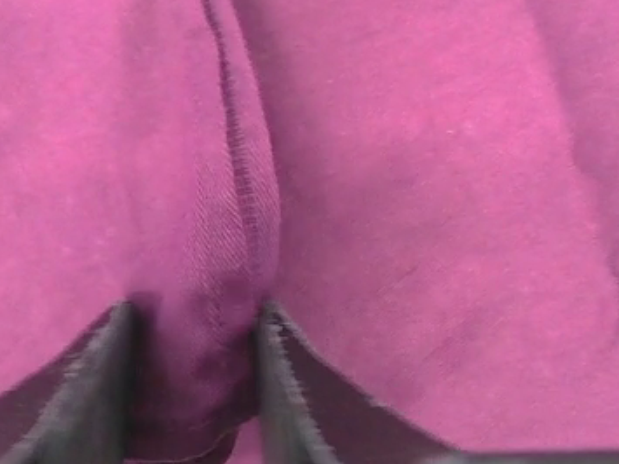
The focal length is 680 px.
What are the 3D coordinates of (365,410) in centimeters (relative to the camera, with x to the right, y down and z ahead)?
(0.7, 2.3, 9.0)

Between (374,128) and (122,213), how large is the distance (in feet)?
0.193

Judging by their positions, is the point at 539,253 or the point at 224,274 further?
the point at 539,253

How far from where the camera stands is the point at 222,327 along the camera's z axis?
0.138 metres

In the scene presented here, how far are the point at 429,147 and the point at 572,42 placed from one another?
0.036 meters

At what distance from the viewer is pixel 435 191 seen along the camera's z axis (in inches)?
6.12

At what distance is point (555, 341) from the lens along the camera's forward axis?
0.163 m

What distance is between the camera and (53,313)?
0.521ft

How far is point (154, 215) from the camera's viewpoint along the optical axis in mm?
144

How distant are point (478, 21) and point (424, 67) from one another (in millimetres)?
14

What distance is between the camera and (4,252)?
158 millimetres

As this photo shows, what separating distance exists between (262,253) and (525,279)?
0.202 ft

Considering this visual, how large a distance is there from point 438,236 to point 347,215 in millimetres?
21

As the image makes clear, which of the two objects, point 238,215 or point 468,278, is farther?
point 468,278

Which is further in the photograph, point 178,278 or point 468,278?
point 468,278

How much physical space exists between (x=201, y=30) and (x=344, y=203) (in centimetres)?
5.0

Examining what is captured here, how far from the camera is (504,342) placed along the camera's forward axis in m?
0.164

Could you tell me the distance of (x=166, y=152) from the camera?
141 millimetres

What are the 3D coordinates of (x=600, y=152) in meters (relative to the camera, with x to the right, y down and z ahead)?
(0.062, -0.017, 0.152)

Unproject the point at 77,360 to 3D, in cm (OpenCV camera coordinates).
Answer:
(-3.7, 2.0, 10.5)

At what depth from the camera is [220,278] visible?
0.448 feet
